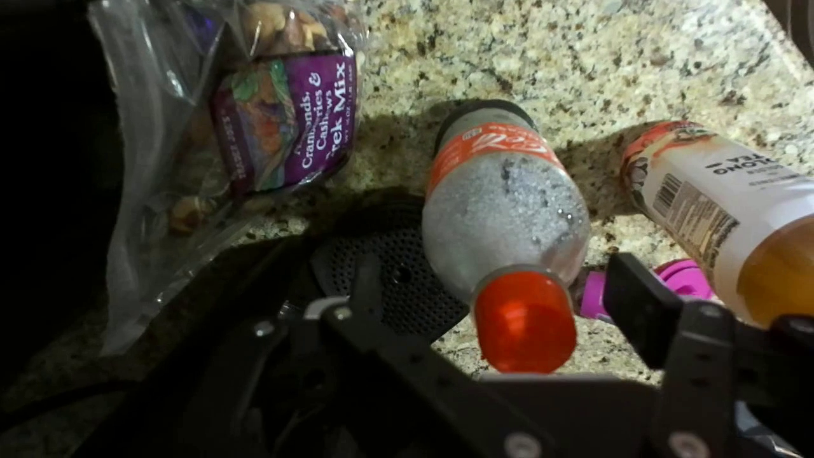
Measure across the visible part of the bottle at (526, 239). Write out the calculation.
Real span ≈ 6.5 cm
Endpoints: (422, 226), (586, 247)
Apparent span = √((586 - 422)² + (247 - 226)²) = 165 px
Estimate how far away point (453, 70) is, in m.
0.317
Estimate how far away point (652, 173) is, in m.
0.285
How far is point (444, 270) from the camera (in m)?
0.183
